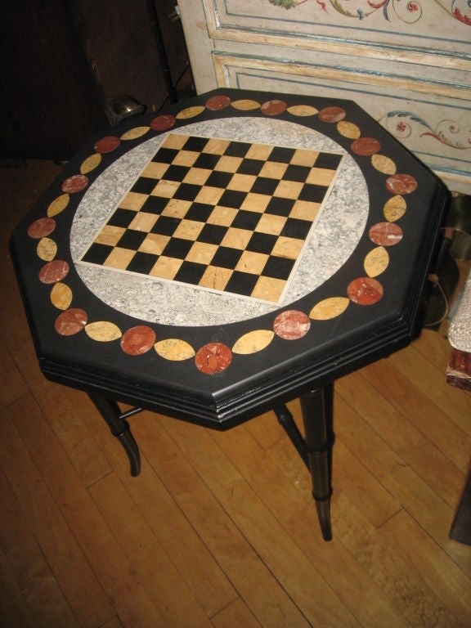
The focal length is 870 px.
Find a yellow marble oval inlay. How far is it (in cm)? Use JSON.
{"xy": [253, 342], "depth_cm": 133.2}
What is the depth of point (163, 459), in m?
1.889
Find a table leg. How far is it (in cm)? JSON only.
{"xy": [320, 450], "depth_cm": 150.1}
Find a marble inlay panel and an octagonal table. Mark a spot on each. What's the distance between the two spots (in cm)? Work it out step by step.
Marble inlay panel: at (217, 304), depth ≈ 138.7 cm
Octagonal table: at (230, 262), depth ≈ 144.5 cm
Offset across the image ≈ 7.3 cm
Depth offset = 144.5 - 138.7 = 5.8 cm
Distance = √(offset across the image² + depth offset²) = √(7.3² + 5.8²) = 9.3 cm
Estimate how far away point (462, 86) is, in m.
1.739
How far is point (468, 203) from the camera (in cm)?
199.5
